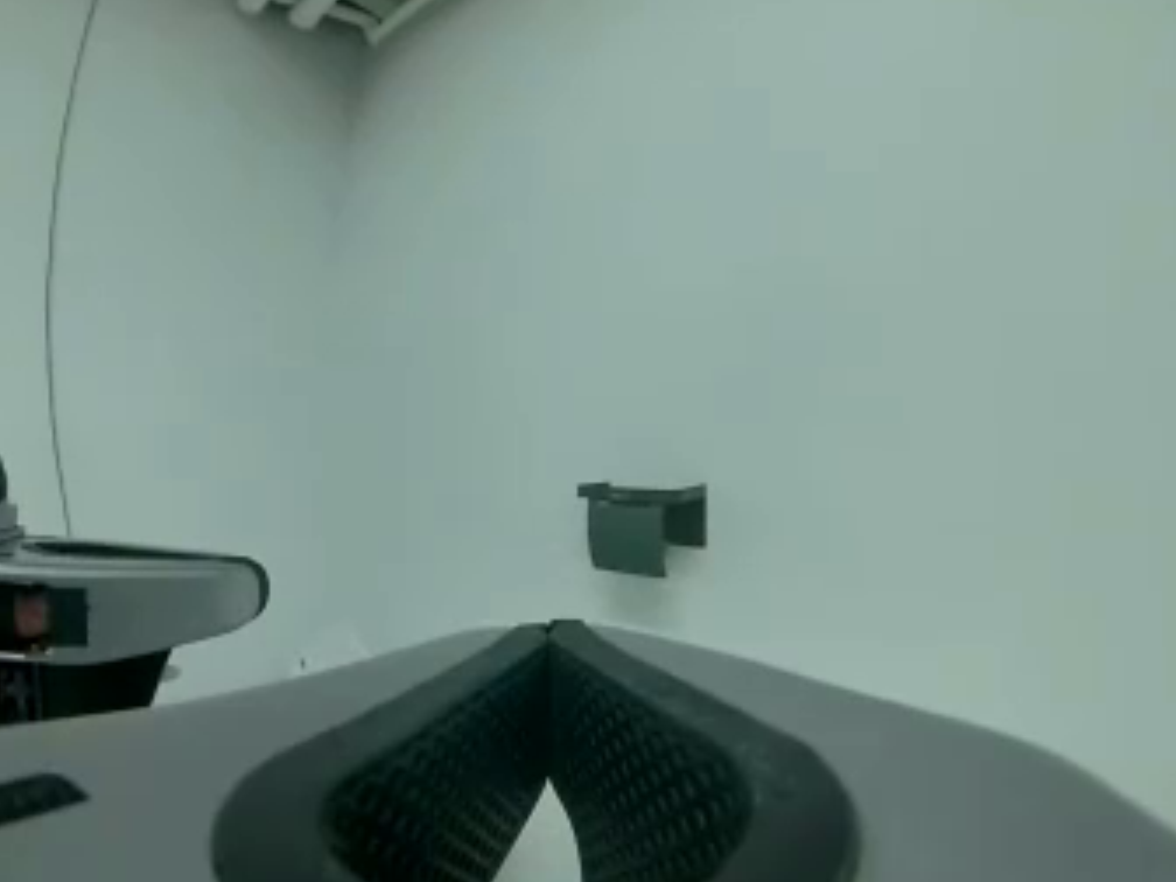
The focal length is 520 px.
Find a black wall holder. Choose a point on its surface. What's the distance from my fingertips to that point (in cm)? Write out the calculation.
Where the fingertips would meet: pixel (519, 612), depth: about 10.7 cm
Black wall holder: pixel (635, 526), depth: about 73.9 cm
Ahead = object depth - fingertip depth = 73.9 - 10.7 = 63.2 cm
Right of the fingertips: about 12.8 cm
Down from the fingertips: about 18.1 cm
Straight-line distance = sqrt(ahead^2 + right^2 + down^2) = sqrt(63.2^2 + 12.8^2 + 18.1^2) = 67.0 cm
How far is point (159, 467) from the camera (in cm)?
114.5
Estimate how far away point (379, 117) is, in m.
1.615
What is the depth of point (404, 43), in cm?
160.8
